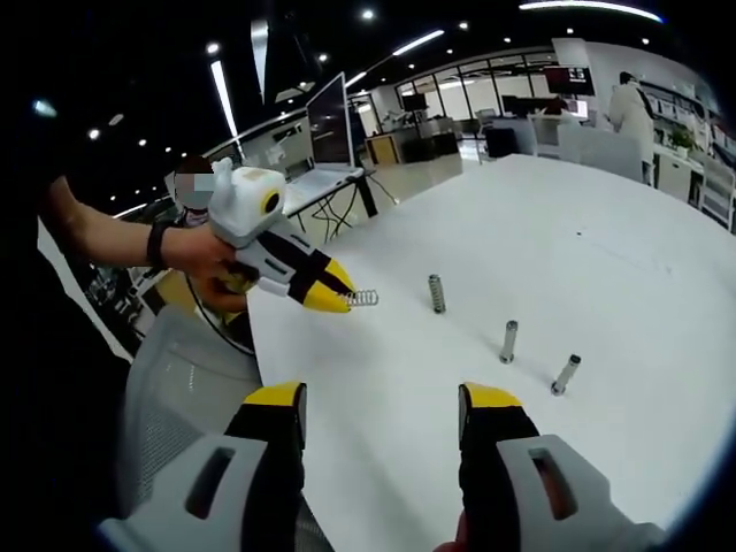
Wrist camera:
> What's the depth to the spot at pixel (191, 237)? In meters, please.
0.214 m
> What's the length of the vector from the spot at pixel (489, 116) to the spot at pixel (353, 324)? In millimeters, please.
5687 mm
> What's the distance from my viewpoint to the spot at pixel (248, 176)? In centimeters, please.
18.7 cm
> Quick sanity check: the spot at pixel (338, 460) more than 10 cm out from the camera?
yep
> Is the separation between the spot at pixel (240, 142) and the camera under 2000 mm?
nope
